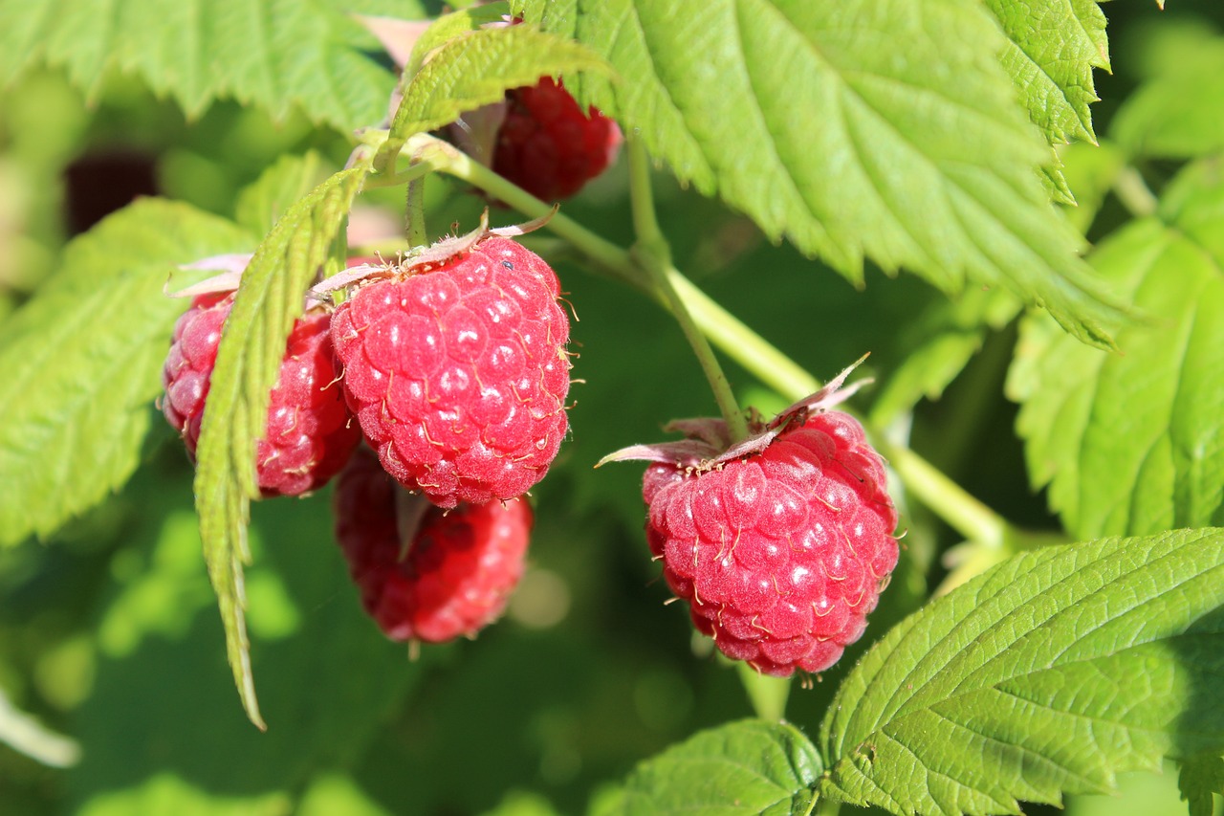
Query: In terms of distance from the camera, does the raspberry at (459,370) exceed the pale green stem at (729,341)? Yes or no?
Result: No
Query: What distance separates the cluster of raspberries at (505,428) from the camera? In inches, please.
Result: 5.4 inches
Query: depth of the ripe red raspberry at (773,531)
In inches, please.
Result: 5.7 inches
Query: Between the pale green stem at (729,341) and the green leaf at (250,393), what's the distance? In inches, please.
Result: 2.3 inches
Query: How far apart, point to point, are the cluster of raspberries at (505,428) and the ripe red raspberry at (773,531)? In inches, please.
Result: 0.9 inches
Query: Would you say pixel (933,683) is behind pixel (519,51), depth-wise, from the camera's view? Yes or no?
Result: Yes
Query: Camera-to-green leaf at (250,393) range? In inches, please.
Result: 4.9 inches
